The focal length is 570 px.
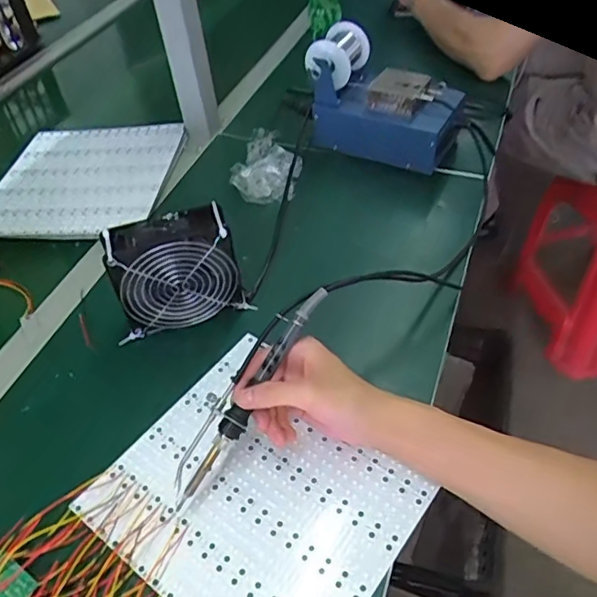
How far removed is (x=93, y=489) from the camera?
0.48 metres

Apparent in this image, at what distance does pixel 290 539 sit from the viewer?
17.86 inches

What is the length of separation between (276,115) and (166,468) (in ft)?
1.88

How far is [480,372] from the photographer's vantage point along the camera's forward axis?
1.43 metres

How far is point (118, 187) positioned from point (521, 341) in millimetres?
1026

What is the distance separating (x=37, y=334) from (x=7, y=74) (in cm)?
72.7

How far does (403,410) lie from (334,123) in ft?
1.50

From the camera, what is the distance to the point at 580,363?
56.36 inches

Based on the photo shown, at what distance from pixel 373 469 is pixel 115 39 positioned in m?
1.05

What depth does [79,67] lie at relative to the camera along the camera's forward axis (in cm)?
122.8

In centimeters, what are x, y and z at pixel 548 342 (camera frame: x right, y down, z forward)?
(61.4, 10.7, 140.0)

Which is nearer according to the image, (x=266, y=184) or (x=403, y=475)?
(x=403, y=475)

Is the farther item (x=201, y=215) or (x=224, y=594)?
(x=201, y=215)

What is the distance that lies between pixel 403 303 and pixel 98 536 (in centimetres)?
36.3

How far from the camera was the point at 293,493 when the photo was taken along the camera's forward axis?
480 millimetres

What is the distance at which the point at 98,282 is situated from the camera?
0.62 metres

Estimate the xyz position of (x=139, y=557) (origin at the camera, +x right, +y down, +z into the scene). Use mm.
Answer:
(-124, 203, 446)

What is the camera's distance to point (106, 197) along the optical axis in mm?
752

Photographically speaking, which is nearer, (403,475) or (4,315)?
(403,475)

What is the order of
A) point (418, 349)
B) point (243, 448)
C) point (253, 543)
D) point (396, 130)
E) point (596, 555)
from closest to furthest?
point (596, 555) → point (253, 543) → point (243, 448) → point (418, 349) → point (396, 130)

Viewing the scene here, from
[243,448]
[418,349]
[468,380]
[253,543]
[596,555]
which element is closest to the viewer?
[596,555]

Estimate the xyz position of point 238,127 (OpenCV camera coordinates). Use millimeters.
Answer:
(-96, -275, 916)

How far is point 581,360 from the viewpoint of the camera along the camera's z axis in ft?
4.69
